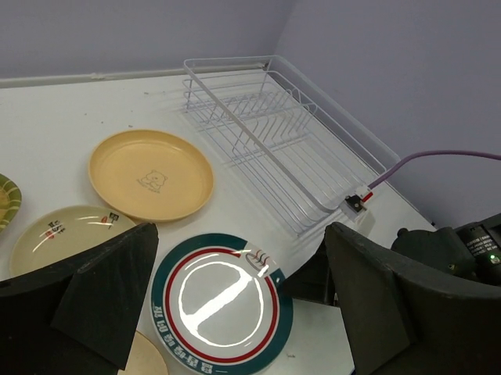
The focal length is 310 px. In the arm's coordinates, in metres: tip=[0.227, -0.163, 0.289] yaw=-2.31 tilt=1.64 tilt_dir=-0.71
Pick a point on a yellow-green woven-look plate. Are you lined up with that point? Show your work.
Yellow-green woven-look plate: pixel (9, 191)
Where the gripper would land if lowered vertically: (161, 364)
Gap right in the picture: about -0.225 m
Gap up in the picture: about 0.170 m
Picture right, in the arm's axes = (cos(yaw), sin(yaw)) = (cos(-2.31), sin(-2.31)) = (-0.674, -0.739)
Picture up, in the arm's axes = (-sin(yaw), cos(yaw)) = (0.739, -0.674)
Move = gap right * picture right + gap up * picture up = -0.225 * (-0.674, -0.739) + 0.170 * (0.739, -0.674) = (0.277, 0.052) m
Goal = tip + move = (0.227, -0.163) + (0.277, 0.052) = (0.504, -0.111) m
Length of the move = sqrt(0.277^2 + 0.052^2) = 0.282 m
Lined up (within 0.02 m)? 0.282 >= 0.02, so no
